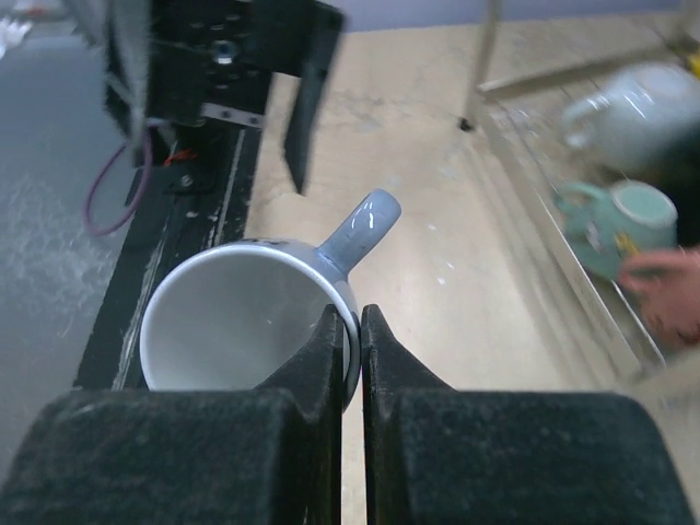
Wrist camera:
Given the spot at 198,195 and the spot at 185,369, the farther one from the lens is the spot at 198,195.
Going straight from the spot at 185,369 to the spot at 22,391 covers 41.9 cm.
The spot at 354,279 lies at roughly 47.8 cm from the camera.
From the lens, the spot at 22,391 is about 43.4 cm away.
